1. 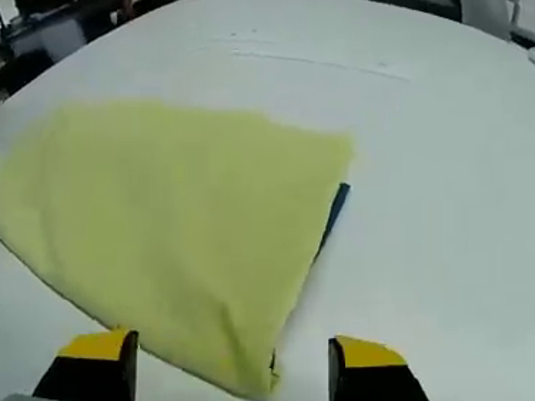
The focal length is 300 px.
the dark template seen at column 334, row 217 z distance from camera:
21 centimeters.
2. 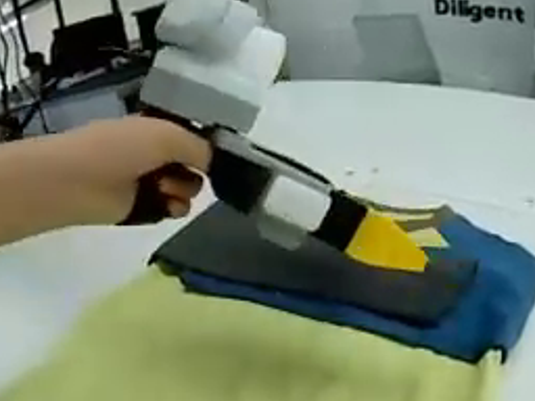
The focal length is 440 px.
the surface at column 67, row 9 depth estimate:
440 centimeters.
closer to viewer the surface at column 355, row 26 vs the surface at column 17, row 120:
The surface at column 355, row 26.
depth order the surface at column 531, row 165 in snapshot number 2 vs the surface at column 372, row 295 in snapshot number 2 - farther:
The surface at column 531, row 165 in snapshot number 2.
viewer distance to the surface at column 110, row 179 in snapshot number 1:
25 centimeters.
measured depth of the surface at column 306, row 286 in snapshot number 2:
35 centimeters.
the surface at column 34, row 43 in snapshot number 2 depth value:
484 centimeters.
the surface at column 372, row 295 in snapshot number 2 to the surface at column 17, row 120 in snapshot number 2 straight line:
307 centimeters.
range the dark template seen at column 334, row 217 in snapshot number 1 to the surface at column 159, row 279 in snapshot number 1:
13 centimeters.
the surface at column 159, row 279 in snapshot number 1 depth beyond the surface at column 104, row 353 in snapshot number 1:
10 centimeters.
